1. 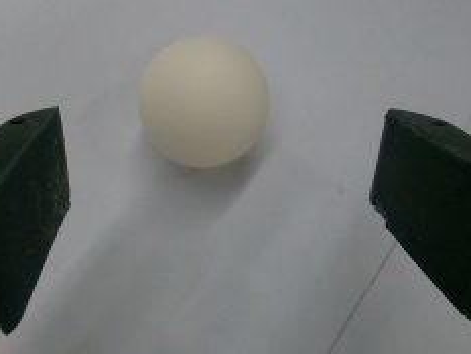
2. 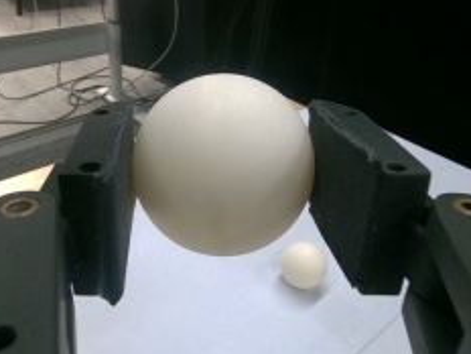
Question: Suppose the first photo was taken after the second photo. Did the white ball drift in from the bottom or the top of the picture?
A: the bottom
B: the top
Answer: A: the bottom

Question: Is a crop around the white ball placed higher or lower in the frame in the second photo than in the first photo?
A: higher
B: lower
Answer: B: lower

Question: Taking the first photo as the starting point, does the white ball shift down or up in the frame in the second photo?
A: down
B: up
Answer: A: down

